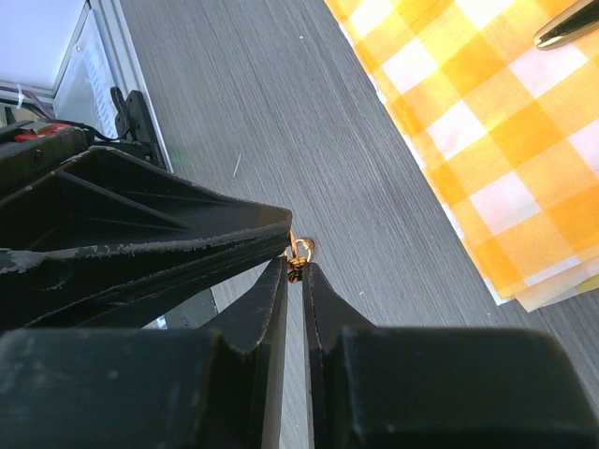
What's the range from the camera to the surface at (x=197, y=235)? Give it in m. Roughly 0.123m from the viewpoint.
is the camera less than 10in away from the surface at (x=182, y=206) yes
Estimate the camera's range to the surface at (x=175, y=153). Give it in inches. 16.3in.
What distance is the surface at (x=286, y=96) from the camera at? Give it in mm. I'd estimate 302mm.
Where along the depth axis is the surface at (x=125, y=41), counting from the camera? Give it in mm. 476mm.
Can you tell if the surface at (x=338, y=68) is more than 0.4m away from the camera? no
